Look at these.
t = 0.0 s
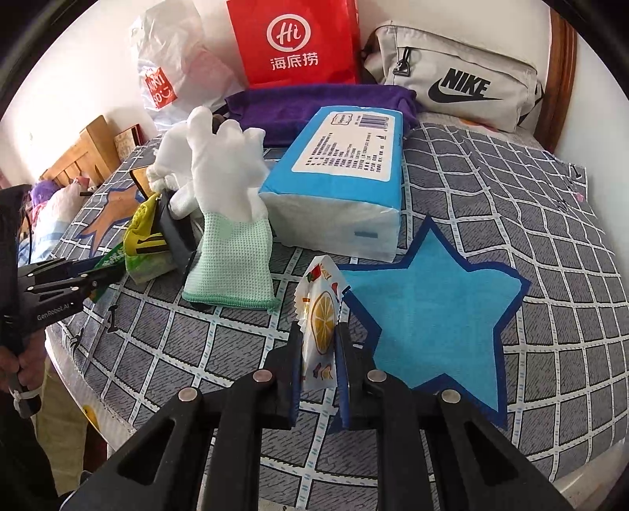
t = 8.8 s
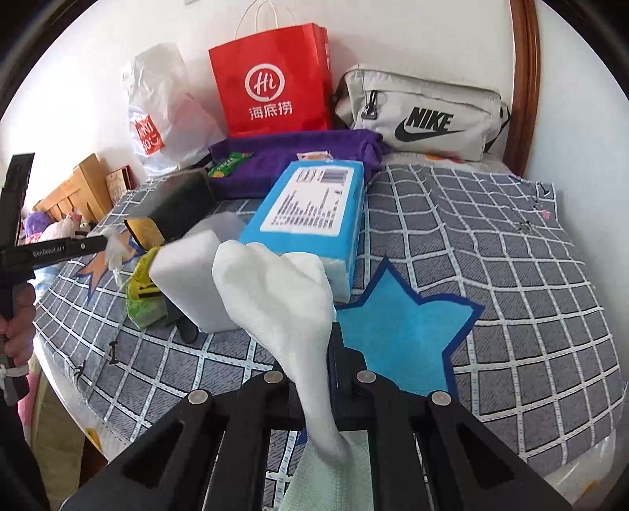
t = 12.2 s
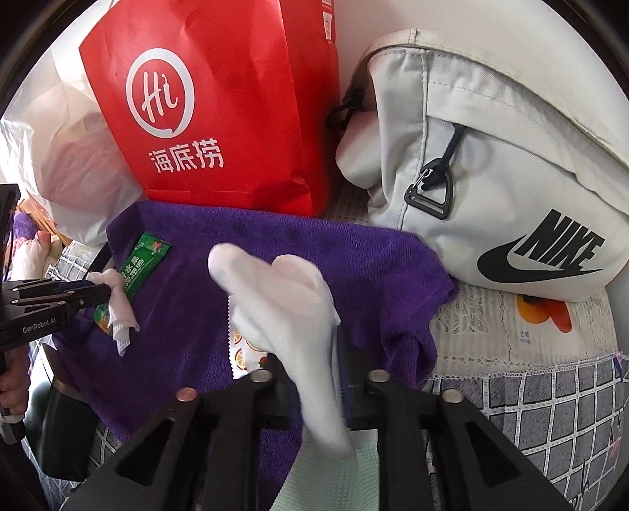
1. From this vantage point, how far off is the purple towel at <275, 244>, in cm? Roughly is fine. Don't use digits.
Twenty centimetres
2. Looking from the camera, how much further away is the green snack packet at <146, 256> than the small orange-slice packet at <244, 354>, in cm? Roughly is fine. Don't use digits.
Six centimetres
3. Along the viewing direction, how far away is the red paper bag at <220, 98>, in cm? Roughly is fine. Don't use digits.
Twelve centimetres
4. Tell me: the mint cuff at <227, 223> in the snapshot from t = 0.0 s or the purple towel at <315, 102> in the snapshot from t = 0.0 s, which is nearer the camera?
The mint cuff
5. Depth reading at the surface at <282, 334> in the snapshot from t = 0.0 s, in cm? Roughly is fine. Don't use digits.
Fifteen centimetres
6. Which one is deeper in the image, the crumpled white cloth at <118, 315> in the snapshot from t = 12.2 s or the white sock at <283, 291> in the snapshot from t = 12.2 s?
The crumpled white cloth
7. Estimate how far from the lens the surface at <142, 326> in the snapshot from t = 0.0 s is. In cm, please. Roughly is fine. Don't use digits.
Sixteen centimetres
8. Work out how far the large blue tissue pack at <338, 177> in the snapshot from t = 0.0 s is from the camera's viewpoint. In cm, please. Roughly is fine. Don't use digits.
Fourteen centimetres
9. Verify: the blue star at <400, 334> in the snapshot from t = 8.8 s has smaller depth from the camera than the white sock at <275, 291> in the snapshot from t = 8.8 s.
No
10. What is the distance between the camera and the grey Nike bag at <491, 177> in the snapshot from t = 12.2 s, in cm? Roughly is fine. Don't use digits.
Eleven centimetres
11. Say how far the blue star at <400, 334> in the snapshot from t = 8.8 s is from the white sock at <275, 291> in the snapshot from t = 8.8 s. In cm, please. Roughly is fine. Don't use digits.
Eleven centimetres
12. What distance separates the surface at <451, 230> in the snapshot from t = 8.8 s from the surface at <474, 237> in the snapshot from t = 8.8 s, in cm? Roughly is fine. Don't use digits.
Three centimetres
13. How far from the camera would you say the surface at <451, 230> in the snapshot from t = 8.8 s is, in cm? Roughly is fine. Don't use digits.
Twenty-four centimetres
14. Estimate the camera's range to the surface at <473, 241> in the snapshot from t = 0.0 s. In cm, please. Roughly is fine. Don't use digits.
Seventeen centimetres
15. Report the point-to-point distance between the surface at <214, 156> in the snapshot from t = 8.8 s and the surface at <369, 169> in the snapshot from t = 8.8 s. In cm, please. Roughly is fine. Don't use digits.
Thirty-five centimetres
